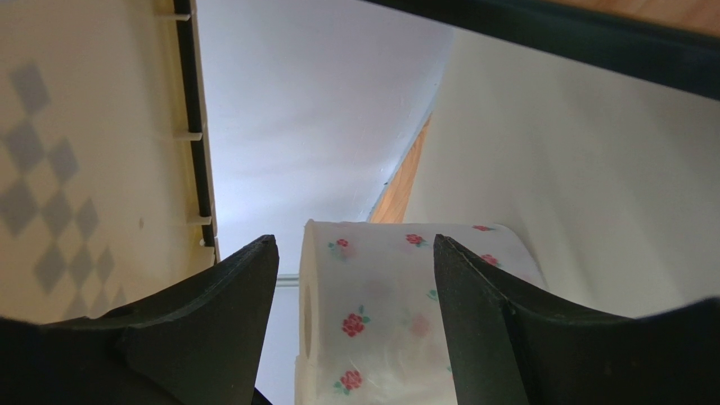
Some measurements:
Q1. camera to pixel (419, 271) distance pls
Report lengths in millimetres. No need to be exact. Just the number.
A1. 173

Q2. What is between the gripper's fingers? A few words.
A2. A white, flower-printed object

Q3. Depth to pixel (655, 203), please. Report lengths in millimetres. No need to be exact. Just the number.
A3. 128

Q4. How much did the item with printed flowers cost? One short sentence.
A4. I can't tell its price from the photo.

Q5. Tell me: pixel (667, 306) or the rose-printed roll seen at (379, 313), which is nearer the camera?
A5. pixel (667, 306)

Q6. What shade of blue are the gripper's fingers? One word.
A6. Black

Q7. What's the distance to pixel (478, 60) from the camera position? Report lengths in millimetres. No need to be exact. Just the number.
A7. 252

